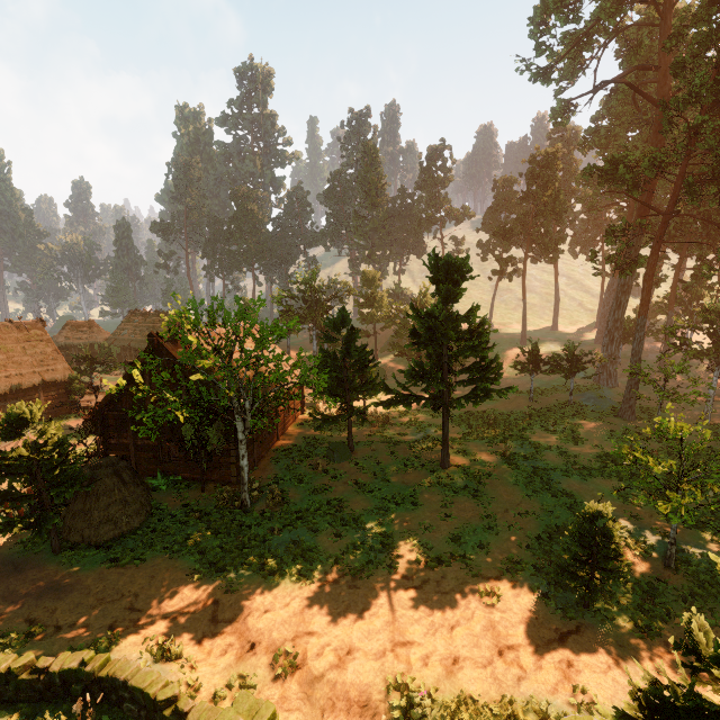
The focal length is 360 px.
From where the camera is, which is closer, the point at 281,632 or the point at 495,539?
the point at 281,632

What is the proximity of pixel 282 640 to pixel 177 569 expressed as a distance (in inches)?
213

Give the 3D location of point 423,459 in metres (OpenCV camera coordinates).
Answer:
(3.67, 5.74, 20.77)

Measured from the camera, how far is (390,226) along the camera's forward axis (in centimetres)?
6881

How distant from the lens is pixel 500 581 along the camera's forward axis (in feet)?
41.4

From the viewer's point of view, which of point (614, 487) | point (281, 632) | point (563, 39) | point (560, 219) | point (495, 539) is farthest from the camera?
point (560, 219)

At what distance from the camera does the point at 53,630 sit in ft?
37.1

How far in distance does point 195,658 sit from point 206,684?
1.08 m

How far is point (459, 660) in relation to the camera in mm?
10117

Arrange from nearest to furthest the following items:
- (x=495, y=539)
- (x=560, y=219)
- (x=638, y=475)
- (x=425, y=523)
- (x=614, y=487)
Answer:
1. (x=495, y=539)
2. (x=425, y=523)
3. (x=614, y=487)
4. (x=638, y=475)
5. (x=560, y=219)

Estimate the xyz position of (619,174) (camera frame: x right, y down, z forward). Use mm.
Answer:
(19156, -13671, 26594)

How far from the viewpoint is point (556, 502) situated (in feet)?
54.4

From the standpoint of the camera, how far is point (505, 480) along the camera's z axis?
18375 millimetres

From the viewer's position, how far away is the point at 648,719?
4.68 m

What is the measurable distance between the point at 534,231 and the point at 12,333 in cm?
5482

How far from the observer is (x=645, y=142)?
37438mm

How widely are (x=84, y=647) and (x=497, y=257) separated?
168ft

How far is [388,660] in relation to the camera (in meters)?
10.2

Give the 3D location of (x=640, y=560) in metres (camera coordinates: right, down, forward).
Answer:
(10.31, 7.37, 13.22)

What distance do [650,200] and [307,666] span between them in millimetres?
39582

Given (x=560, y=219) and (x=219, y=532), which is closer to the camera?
(x=219, y=532)

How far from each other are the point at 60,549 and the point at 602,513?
1970cm

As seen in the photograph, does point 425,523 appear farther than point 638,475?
No
